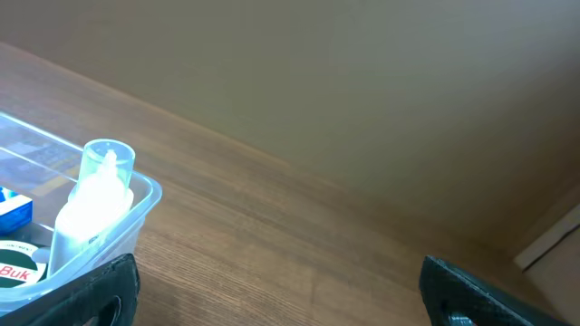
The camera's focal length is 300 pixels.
Q: Relative to where the hand is now, is the bottle at 91,204 left or right?
A: Left, judging by the image.
Q: How far is the bottle at 91,204 from where the picture was taken?
A: I'd say 7.5 in.
